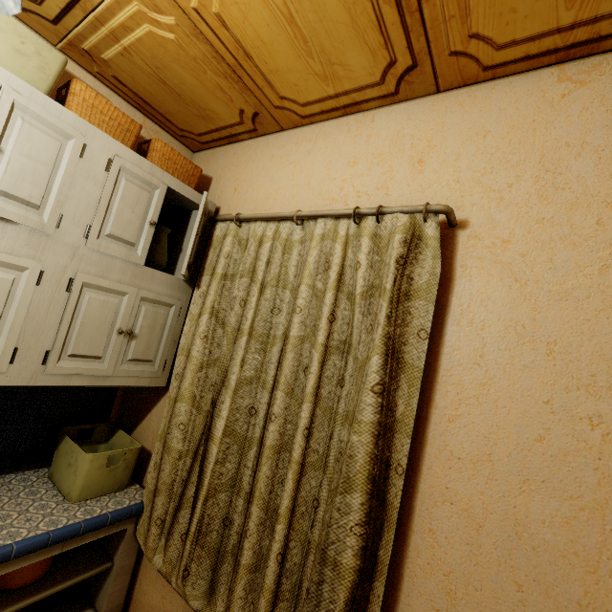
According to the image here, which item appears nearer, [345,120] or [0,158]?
[0,158]

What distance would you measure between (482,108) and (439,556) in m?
1.57

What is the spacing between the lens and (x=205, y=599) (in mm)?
1248

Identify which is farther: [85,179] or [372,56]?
[85,179]

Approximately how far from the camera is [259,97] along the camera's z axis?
1543 mm

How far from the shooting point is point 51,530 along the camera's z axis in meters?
1.24

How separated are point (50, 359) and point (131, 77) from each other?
1.48 m

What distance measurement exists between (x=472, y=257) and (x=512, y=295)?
179 mm

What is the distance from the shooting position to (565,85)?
1041 millimetres

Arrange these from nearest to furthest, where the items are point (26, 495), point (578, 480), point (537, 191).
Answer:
point (578, 480), point (537, 191), point (26, 495)

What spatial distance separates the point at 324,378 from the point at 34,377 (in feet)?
3.90

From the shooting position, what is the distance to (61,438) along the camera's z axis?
159 cm

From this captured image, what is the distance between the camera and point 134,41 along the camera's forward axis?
4.56ft

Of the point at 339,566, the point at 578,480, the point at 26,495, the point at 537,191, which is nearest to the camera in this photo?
the point at 578,480

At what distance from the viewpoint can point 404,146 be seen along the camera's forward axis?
1.32 meters

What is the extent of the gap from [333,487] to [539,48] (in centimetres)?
163

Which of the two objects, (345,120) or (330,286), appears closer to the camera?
(330,286)

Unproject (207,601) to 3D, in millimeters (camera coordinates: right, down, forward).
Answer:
(-400, 1209, 1250)

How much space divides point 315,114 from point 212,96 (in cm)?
55

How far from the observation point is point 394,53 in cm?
116

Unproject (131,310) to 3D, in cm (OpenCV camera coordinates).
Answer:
(-87, 2, 153)

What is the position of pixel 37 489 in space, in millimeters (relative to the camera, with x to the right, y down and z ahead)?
(-1281, 875, 1462)

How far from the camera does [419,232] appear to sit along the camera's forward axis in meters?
1.09
